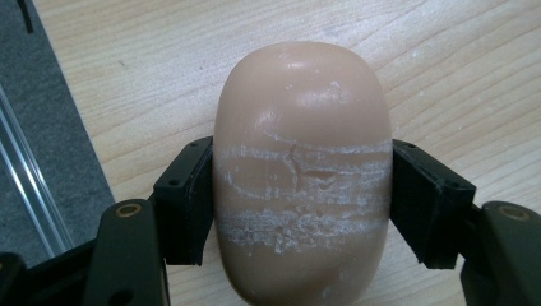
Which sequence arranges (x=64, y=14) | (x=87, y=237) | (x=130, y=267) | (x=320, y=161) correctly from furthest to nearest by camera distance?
(x=87, y=237), (x=64, y=14), (x=320, y=161), (x=130, y=267)

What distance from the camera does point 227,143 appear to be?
7.8cm

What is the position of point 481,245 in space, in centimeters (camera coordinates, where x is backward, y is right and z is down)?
(-6.4, 4.9, 2.2)

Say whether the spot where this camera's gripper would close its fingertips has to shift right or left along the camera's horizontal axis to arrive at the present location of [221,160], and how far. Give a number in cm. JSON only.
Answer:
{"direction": "left", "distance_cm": 2.4}

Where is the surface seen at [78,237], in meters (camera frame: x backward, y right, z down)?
(-0.806, -0.562, 0.252)

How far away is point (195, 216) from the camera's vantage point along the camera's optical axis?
2.91 inches

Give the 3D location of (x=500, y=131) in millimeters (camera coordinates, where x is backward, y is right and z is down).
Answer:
(-113, 96, -8)

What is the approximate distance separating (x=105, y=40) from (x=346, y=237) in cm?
11.7

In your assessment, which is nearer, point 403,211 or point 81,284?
point 81,284

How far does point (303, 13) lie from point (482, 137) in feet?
0.294

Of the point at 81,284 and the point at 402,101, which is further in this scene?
the point at 402,101

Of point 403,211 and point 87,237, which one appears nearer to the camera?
point 403,211

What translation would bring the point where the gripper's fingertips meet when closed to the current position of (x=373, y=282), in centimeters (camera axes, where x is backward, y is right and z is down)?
(-0.7, 3.5, 5.0)

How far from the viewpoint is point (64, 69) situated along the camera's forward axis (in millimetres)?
112

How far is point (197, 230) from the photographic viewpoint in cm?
7.5

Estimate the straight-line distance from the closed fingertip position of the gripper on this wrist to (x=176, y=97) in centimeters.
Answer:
5.7

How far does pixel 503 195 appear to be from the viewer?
4.57 inches

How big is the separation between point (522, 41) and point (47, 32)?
0.190 meters

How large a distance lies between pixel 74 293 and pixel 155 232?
0.022 m

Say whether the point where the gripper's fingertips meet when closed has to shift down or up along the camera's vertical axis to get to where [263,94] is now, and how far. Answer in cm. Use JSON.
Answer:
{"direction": "up", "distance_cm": 2.2}

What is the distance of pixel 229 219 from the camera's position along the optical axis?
0.262ft

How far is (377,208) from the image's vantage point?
0.263ft

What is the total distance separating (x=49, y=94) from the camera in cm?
76.0

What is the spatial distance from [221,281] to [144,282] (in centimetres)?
7.9

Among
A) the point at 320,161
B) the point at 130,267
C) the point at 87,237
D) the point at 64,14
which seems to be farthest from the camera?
the point at 87,237

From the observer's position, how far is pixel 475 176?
0.378ft

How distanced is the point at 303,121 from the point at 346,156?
0.60 inches
